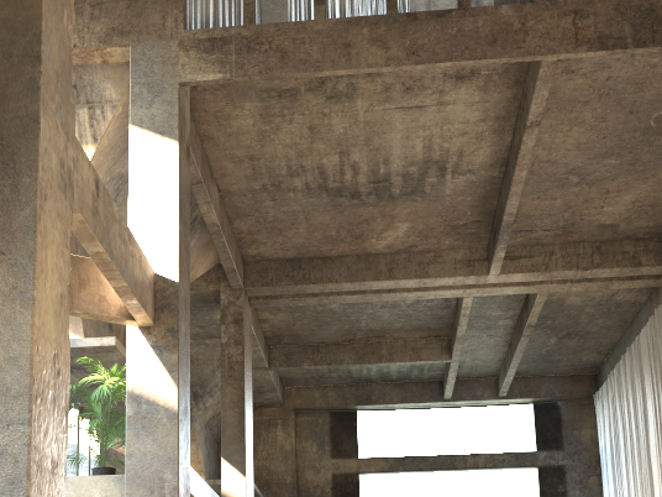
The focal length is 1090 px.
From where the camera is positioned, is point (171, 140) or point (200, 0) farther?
point (200, 0)

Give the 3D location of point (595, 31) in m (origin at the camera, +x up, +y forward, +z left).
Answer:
(2.48, 13.61, -3.09)

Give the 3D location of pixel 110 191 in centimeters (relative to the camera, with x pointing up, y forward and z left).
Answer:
(80, 1552, 311)

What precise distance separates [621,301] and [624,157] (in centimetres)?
686

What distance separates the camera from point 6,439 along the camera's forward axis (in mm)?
5081

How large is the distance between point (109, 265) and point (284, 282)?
32.2 ft

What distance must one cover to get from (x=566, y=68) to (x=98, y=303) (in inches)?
273

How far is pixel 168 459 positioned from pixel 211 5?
5.93m

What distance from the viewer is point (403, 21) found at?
13.8 metres

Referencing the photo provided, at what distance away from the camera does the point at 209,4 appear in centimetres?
1446

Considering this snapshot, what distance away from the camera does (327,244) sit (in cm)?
2006

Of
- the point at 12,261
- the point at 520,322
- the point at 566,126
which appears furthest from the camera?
the point at 520,322

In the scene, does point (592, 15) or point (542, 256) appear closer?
point (592, 15)

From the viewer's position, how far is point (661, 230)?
20.1 meters

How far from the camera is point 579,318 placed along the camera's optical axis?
965 inches

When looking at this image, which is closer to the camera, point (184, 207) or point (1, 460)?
point (1, 460)

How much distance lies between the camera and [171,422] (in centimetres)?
1209

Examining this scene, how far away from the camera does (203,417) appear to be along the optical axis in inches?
1026

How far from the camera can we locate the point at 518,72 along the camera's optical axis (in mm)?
14968

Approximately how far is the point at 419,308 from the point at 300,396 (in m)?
6.68

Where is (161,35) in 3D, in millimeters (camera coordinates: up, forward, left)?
(2582, 13951, 2107)

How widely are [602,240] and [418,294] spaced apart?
348cm

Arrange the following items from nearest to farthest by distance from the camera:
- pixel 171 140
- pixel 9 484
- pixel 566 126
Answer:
1. pixel 9 484
2. pixel 171 140
3. pixel 566 126
